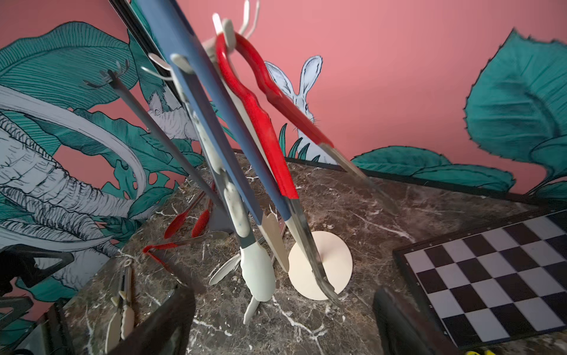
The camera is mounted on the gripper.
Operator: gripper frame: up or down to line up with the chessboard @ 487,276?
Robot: Down
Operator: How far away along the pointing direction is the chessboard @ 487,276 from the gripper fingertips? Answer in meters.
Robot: 0.152 m
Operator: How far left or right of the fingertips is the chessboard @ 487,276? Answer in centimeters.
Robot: Right by 31.5 cm
